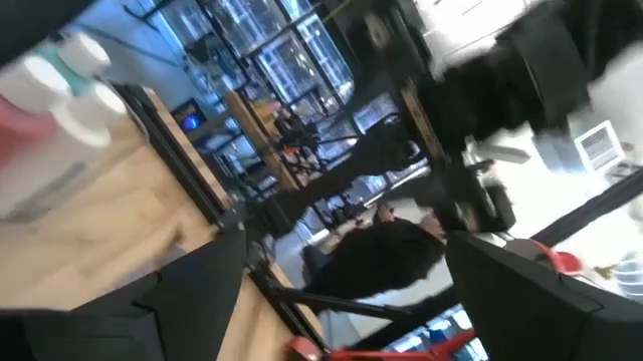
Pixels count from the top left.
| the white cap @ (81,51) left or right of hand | left |
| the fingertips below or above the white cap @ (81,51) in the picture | below |
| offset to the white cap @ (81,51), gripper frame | left: 0.201 m, up: 0.067 m, forward: 0.176 m |
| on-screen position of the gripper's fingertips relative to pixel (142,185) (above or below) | below |
